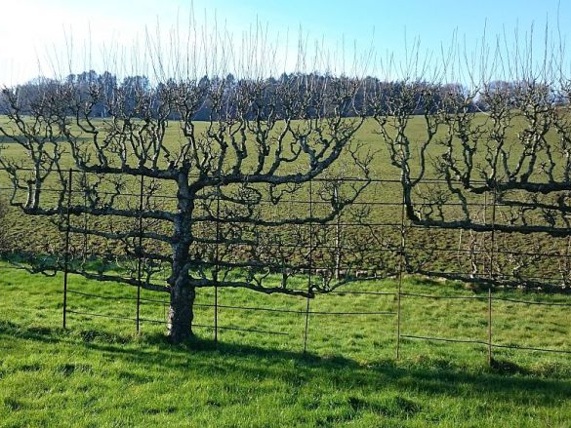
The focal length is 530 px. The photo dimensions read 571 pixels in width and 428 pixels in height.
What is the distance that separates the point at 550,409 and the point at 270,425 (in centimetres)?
364

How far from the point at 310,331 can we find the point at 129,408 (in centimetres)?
595

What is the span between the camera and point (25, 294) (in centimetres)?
1347

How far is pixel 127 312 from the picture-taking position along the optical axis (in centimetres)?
1235

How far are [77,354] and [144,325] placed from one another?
3.06 m

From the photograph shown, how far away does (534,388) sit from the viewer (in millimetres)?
7742

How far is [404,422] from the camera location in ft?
20.5

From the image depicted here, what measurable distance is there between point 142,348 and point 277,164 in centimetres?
387

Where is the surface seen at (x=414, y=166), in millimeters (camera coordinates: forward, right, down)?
(34397, 8200, -3062)

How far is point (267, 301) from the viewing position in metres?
14.7

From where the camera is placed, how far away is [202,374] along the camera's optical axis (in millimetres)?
7461

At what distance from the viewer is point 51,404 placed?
6.14 metres

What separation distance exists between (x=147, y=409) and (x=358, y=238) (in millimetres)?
15465

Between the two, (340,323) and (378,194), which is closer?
(340,323)

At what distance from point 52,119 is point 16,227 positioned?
12.2m

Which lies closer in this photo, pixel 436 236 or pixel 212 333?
pixel 212 333

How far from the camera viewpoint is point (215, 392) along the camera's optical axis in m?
6.82

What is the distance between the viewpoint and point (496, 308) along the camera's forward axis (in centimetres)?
1504

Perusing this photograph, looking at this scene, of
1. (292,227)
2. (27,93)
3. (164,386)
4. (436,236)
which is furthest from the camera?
(436,236)

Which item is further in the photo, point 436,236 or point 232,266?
point 436,236

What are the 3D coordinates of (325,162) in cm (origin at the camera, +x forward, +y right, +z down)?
(895, 67, -87)

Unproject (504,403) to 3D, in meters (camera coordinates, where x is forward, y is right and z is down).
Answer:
(7.09, 2.84, 2.47)

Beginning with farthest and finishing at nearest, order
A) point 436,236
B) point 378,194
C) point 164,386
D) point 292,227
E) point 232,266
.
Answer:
point 378,194, point 436,236, point 292,227, point 232,266, point 164,386
